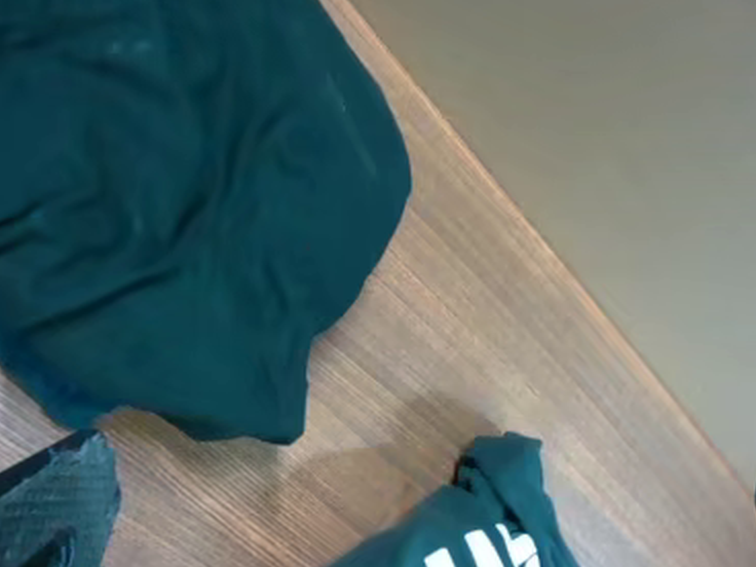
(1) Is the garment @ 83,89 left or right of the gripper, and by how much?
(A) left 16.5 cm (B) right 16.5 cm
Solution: (A)
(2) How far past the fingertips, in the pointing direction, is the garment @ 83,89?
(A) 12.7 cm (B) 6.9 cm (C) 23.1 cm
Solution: (C)
